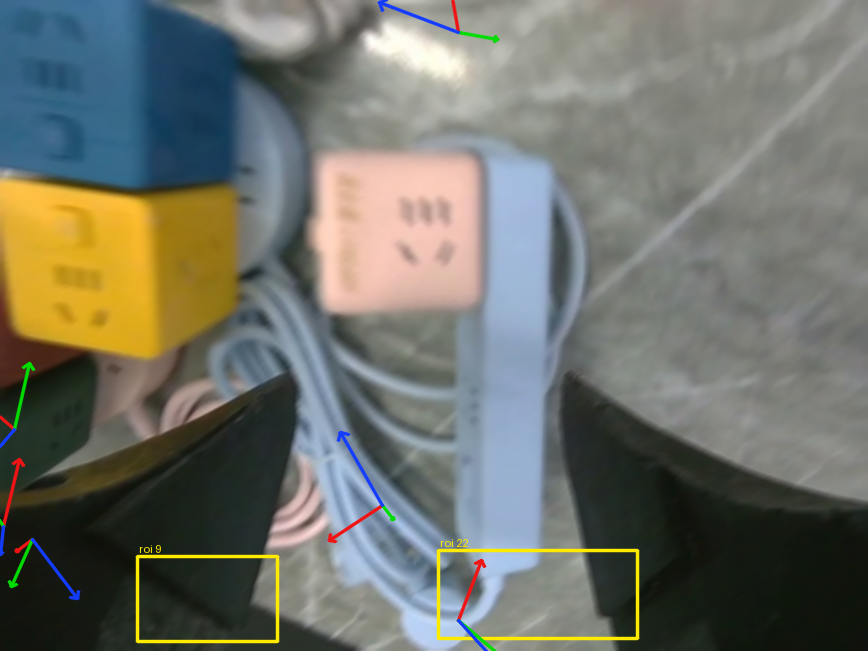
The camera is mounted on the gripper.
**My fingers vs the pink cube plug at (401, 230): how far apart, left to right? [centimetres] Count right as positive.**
-1.0

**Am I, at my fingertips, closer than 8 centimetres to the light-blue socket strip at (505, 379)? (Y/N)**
Y

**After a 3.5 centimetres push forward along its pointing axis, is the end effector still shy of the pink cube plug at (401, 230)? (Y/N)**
Y

